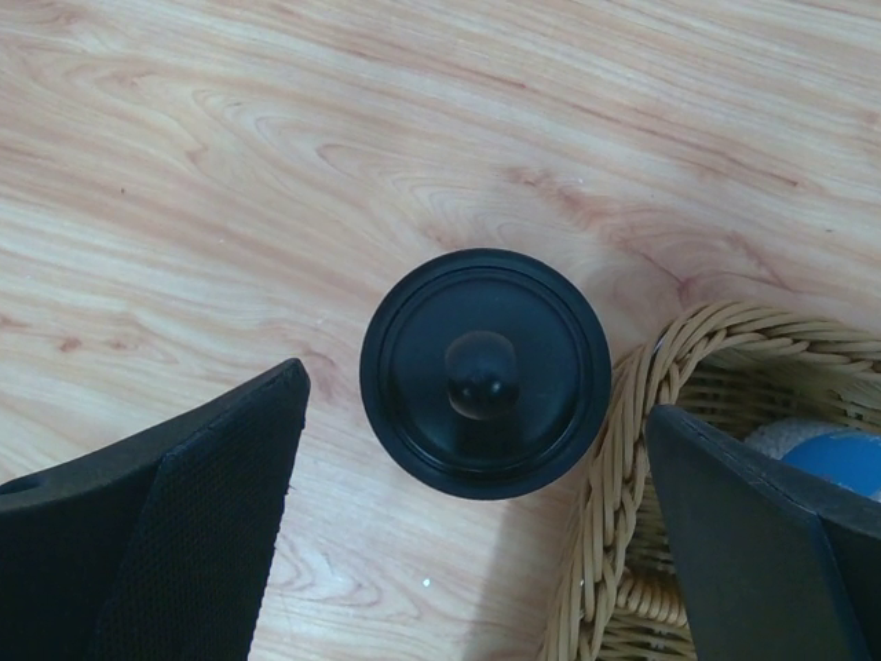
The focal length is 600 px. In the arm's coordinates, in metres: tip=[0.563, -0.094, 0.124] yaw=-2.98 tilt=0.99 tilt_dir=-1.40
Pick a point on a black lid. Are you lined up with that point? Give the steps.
Black lid: at (485, 350)
Where the gripper would land if lowered vertically: (474, 410)
Offset right in the image ≈ 0.002 m
Offset up in the image ≈ 0.014 m
Image right, in the arm's axes = (cos(yaw), sin(yaw)) = (cos(-2.98), sin(-2.98)) = (-0.987, -0.161)
Image up, in the arm's axes = (-sin(yaw), cos(yaw)) = (0.161, -0.987)
Move = offset right × image right + offset up × image up = 0.002 × (-0.987, -0.161) + 0.014 × (0.161, -0.987) = (0.000, -0.014) m
Goal = tip + move = (0.563, -0.094) + (0.000, -0.014) = (0.563, -0.108) m
Distance to move = √(0.000² + (-0.014)²) = 0.014 m
Lined up (within 0.02 m)? 0.014 < 0.02, so yes
